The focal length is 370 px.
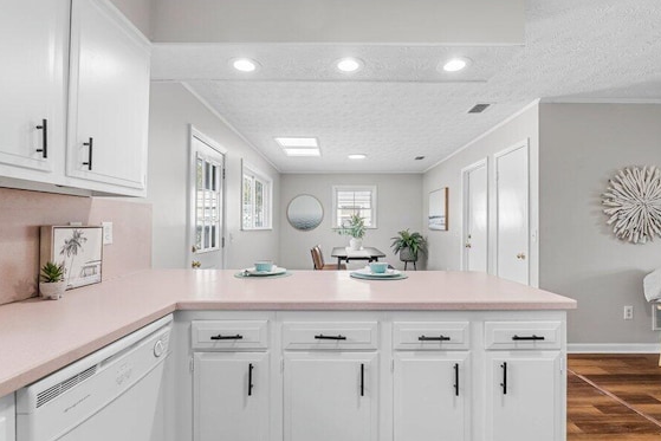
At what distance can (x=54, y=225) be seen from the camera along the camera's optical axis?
151 centimetres

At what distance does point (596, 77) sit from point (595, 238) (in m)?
1.49

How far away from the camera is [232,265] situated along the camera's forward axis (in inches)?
162

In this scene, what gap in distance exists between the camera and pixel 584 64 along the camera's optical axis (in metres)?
2.87

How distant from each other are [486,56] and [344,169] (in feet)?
18.4

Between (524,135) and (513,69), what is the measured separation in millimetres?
1213

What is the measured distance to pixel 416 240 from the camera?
7671 millimetres

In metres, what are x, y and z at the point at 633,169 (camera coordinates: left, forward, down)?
(-2.89, 3.64, -0.49)

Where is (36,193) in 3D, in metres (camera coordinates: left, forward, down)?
(1.20, 1.43, -0.11)

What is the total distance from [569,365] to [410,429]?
8.53ft

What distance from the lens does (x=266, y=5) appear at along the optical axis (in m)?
1.89

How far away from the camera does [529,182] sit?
12.5 feet

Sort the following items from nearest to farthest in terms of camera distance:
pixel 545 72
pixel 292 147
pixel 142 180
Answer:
pixel 142 180 < pixel 545 72 < pixel 292 147

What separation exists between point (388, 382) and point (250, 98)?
2.85 meters

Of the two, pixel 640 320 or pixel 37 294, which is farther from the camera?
pixel 640 320

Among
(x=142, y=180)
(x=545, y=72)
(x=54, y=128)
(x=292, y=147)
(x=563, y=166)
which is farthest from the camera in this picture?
(x=292, y=147)

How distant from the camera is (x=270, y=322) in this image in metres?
1.46

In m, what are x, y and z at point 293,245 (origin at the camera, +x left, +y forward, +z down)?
(0.81, 7.87, 0.54)

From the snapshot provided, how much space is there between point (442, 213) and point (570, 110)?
3.05 m

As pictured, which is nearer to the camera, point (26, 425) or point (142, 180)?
point (26, 425)

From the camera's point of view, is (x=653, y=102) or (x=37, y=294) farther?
(x=653, y=102)

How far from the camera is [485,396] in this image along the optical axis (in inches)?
58.1

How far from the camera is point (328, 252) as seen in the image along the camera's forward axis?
7.95m
